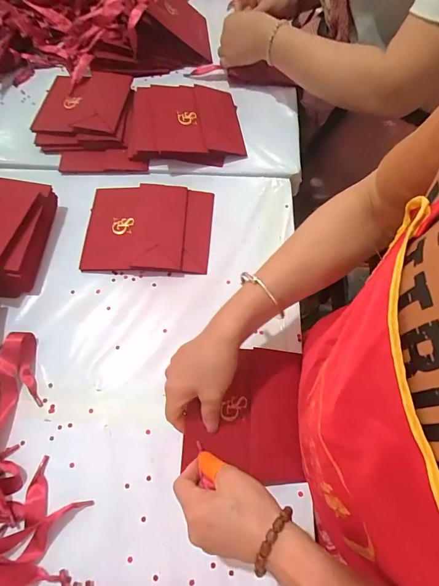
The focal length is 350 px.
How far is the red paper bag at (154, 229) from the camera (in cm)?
49.8
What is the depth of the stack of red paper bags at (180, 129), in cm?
56.5
